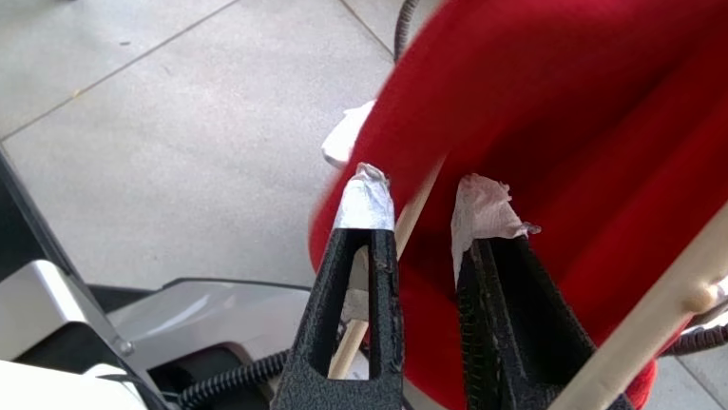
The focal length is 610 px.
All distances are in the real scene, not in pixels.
<question>Distance from the point at (288,282) to the point at (526,303)?</question>
<answer>0.823 m</answer>
<question>Given the point at (252,332) and the point at (526,303), return the one farther from the camera.</question>
<answer>the point at (252,332)</answer>
<question>From where the camera stands, is the point at (11,130) or the point at (720,376) closer?</question>
<answer>the point at (720,376)</answer>
<question>Is the point at (58,131) nearer the camera than the point at (288,282) is?</question>
<answer>nope</answer>
<question>From the viewpoint of this shot, is the point at (80,74) under 2.5 m away?</question>
<answer>yep</answer>
